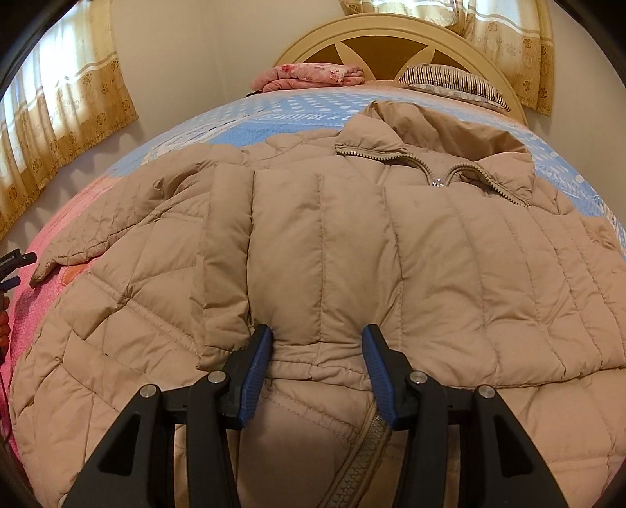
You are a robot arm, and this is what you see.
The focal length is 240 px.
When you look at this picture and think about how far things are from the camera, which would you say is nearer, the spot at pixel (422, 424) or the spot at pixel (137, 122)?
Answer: spot at pixel (422, 424)
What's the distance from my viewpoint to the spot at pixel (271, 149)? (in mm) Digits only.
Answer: 261
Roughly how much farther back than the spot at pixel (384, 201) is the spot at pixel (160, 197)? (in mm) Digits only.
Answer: 66
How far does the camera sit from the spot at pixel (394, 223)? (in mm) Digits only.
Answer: 129
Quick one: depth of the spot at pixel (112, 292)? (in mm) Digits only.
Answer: 118
